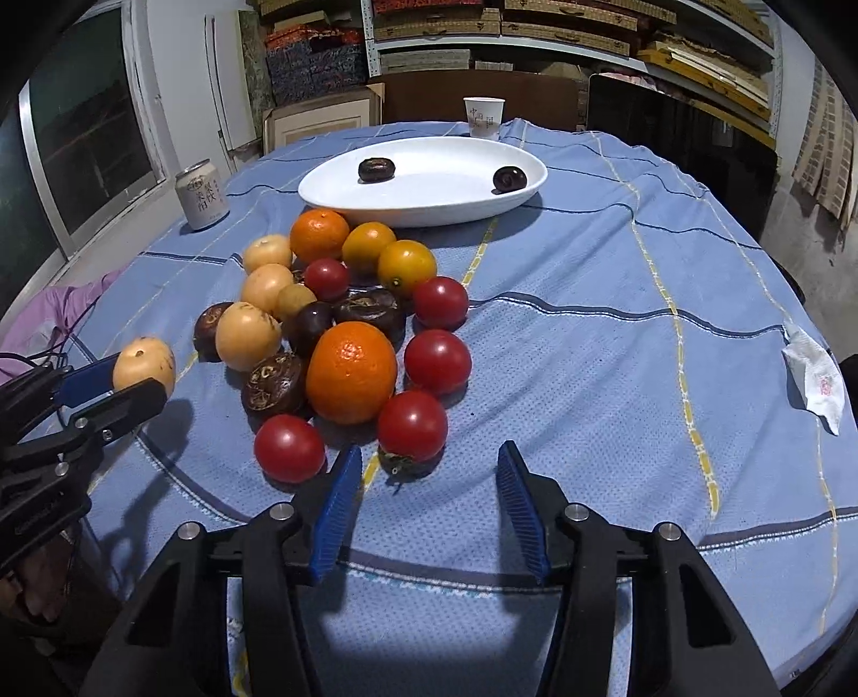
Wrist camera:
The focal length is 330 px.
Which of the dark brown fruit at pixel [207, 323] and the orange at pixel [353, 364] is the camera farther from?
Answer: The dark brown fruit.
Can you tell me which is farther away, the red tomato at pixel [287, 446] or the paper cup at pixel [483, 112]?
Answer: The paper cup.
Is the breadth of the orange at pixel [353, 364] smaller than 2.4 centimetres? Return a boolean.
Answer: False
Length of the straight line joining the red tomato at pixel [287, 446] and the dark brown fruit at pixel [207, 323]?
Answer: 12.3 centimetres.
